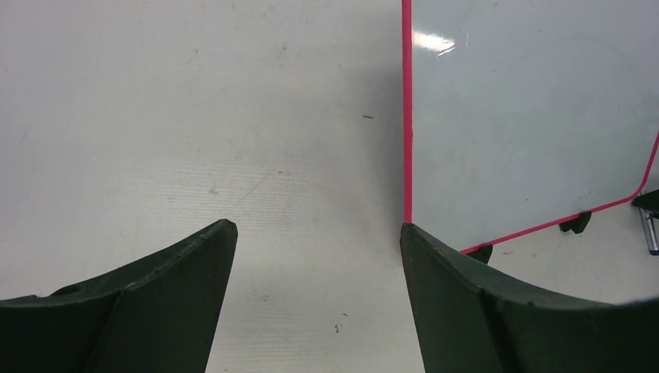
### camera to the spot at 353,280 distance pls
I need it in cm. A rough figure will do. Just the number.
36

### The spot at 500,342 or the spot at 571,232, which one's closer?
spot at 500,342

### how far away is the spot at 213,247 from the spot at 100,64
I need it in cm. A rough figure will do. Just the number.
32

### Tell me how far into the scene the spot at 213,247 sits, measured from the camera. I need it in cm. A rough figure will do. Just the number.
12

